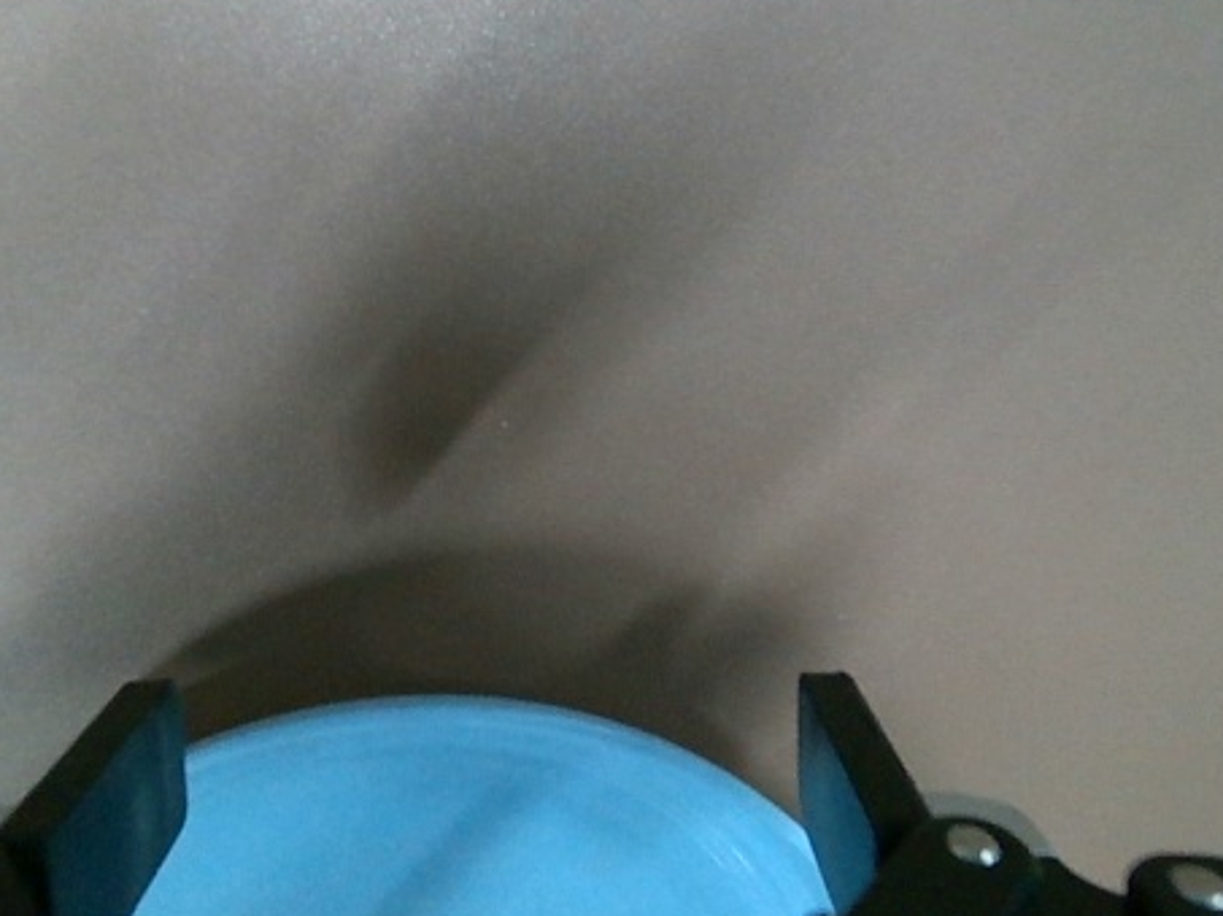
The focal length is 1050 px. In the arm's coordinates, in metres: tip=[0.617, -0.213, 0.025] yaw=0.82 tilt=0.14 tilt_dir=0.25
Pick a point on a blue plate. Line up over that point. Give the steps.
Blue plate: pixel (452, 825)
Spot straight below the gripper: (482, 597)
Offset right in the image ≈ -0.008 m
Offset up in the image ≈ -0.044 m
Image right, in the arm's axes = (cos(yaw), sin(yaw)) = (cos(0.82), sin(0.82)) = (0.682, 0.731)
Image up, in the arm's axes = (-sin(yaw), cos(yaw)) = (-0.731, 0.682)
Move = offset right × image right + offset up × image up = -0.008 × (0.682, 0.731) + (-0.044) × (-0.731, 0.682) = (0.027, -0.036) m
Target = tip + move = (0.617, -0.213) + (0.027, -0.036) = (0.644, -0.249) m
Length of the move = √(0.027² + (-0.036)²) = 0.045 m
Lined up already (within 0.02 m)? 0.045 ≥ 0.02, so no
